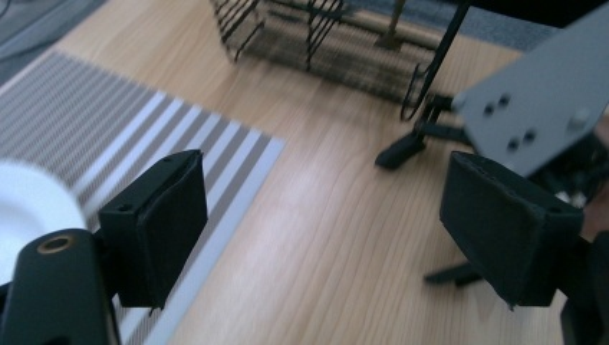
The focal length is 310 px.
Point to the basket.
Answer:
(316, 36)

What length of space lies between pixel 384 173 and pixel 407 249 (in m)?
0.07

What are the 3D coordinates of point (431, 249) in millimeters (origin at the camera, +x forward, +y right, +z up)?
(244, 100, -60)

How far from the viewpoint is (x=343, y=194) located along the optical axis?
0.27 metres

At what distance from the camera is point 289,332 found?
21.6cm

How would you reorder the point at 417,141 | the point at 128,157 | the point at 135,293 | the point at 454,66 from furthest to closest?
the point at 454,66
the point at 128,157
the point at 417,141
the point at 135,293

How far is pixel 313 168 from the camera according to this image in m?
0.28

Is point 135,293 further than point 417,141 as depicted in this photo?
No

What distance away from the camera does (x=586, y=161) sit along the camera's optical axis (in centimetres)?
16.3

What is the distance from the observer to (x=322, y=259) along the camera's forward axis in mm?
239

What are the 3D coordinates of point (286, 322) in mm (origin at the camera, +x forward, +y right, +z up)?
(219, -13, -105)

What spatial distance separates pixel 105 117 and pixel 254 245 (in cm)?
20.3

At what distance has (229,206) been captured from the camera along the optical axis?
0.26 metres

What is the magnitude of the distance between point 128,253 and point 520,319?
25.6cm

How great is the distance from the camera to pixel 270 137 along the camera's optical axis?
0.957ft

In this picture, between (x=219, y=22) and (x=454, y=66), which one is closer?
(x=219, y=22)

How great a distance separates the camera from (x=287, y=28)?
1.174 ft

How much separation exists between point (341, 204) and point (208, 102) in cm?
16.7
